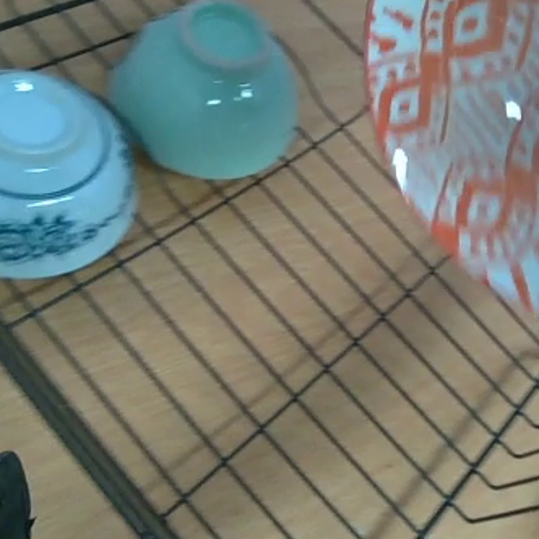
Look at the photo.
- In gripper-forward terms, how far away is the mint green bowl located at (203,86) from the tips?
- I'd say 29.1 centimetres.
- In the gripper frame, where vertically is the mint green bowl located at (203,86) compared with the gripper's line of pointing?
- It's 0.8 centimetres up.
- Need the left-right offset of the mint green bowl located at (203,86) wrt the fingertips.
- Estimate: 7.0 centimetres left.
